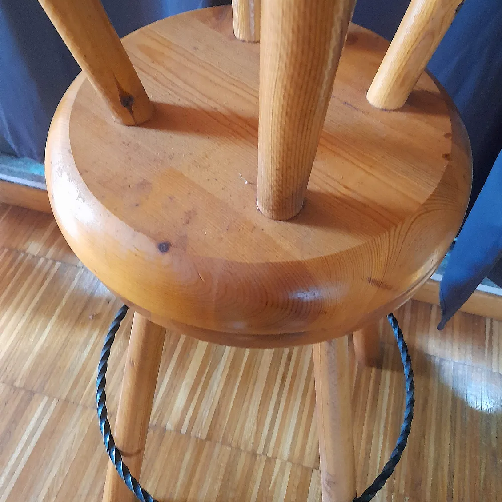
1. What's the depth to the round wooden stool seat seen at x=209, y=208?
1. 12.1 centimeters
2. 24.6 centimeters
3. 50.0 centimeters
3. 50.0 centimeters
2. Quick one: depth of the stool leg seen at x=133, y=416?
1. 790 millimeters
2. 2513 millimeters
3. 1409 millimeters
1. 790 millimeters
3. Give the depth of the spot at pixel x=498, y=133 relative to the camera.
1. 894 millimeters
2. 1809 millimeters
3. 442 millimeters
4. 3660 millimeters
1. 894 millimeters
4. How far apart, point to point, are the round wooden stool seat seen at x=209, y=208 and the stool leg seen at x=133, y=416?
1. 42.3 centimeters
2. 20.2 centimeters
1. 42.3 centimeters
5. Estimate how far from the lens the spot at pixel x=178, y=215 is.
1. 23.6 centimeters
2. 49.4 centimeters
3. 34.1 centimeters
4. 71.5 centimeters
2. 49.4 centimeters
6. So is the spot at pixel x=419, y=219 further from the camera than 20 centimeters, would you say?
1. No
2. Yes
2. Yes
